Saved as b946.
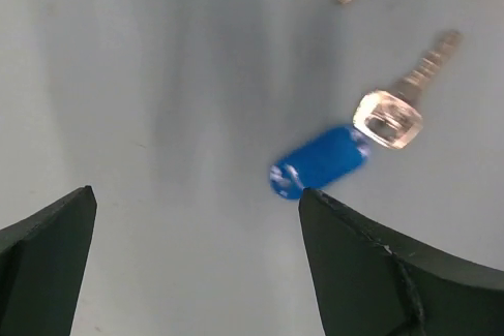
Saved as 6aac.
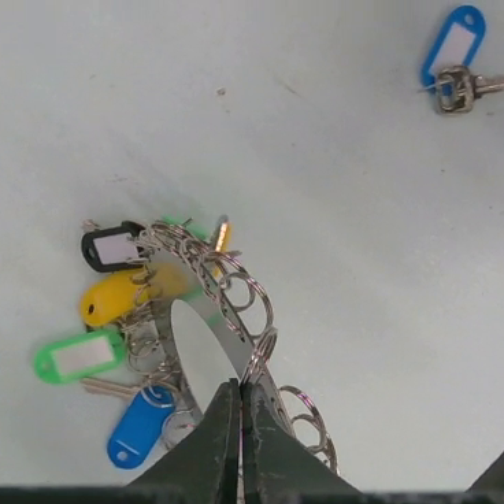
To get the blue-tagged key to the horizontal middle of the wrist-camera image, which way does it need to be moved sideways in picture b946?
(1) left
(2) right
1
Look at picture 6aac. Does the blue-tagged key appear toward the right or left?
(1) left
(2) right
1
